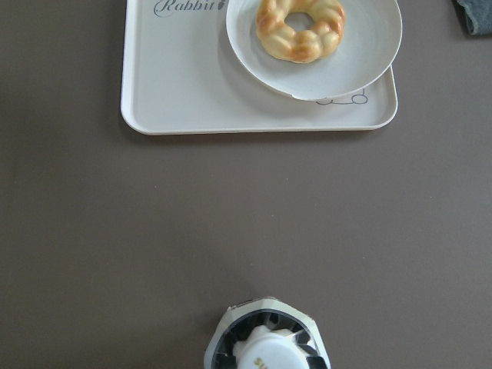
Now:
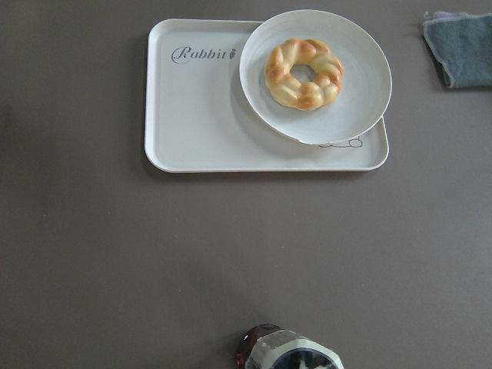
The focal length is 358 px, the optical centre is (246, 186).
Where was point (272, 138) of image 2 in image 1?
[263, 95]
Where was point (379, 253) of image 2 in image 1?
[384, 222]
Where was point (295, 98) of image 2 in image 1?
[289, 48]
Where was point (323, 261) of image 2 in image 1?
[318, 231]
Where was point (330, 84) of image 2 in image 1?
[330, 31]
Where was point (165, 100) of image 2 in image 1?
[146, 56]
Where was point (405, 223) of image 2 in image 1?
[415, 188]
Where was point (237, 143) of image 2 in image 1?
[224, 101]
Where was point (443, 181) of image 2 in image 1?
[461, 140]
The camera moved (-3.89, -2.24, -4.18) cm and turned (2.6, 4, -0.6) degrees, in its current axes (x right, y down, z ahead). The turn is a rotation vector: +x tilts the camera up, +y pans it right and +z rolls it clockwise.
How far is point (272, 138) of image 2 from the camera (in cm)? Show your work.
Same point in image 1: (263, 95)
Lens distortion: small
With the camera's turn undone = (263, 95) rotated by (-2.6, -4, 0.6) degrees = (239, 112)
Shift in x = 239 - 272 = -33 px
Pixels from centre = 239 - 246 = -7 px
Depth = (focal length · move right - pixels from centre · move ahead) / shift = (358 · (-3.89) - (-7) · (-4.18)) / (-33) = (-1392.62 - 29.26) / (-33) = -1421.88 / (-33) = 43.1 cm
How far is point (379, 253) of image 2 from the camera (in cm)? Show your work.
Same point in image 1: (384, 222)
Lens distortion: small
With the camera's turn undone = (384, 222) rotated by (-2.6, -4, 0.6) degrees = (356, 239)
Shift in x = 356 - 379 = -23 px
Pixels from centre = 356 - 246 = 110 px
Depth = (focal length · move right - pixels from centre · move ahead) / shift = (358 · (-3.89) - 110 · (-4.18)) / (-23) = (-1392.62 - (-459.8)) / (-23) = -932.82 / (-23) = 40.6 cm
